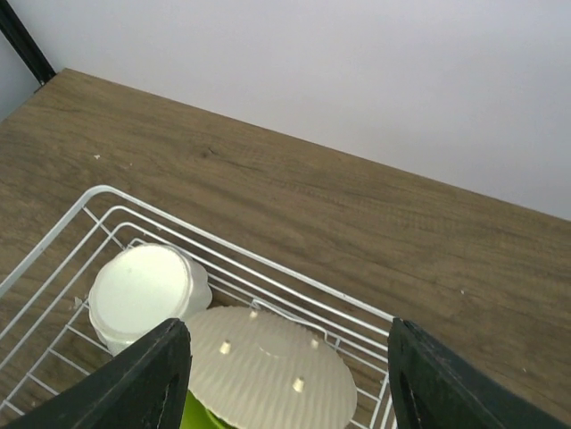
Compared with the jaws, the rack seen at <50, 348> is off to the left.
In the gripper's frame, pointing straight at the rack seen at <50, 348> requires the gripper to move down.
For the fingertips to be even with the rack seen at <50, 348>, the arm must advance 23.0 centimeters.
